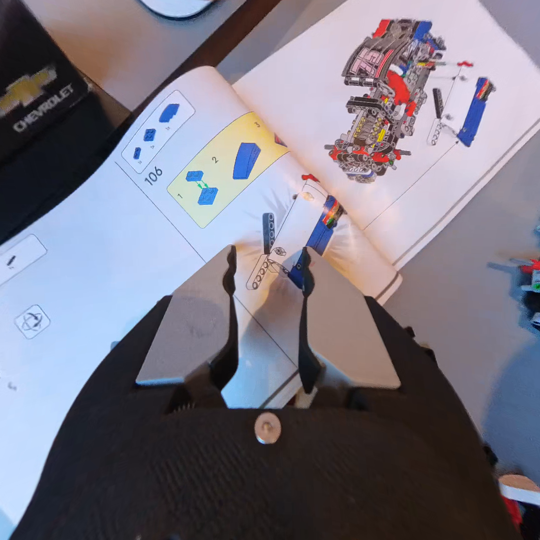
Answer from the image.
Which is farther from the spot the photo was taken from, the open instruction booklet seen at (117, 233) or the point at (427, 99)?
The point at (427, 99).
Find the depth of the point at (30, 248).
14.5 cm from the camera.
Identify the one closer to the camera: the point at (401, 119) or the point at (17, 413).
Pretty sure it's the point at (17, 413).
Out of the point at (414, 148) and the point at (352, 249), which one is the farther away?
The point at (414, 148) is farther.
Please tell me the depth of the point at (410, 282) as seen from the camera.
Estimated at 17.9 cm.
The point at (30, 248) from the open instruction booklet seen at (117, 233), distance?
Close to 5.3 cm.
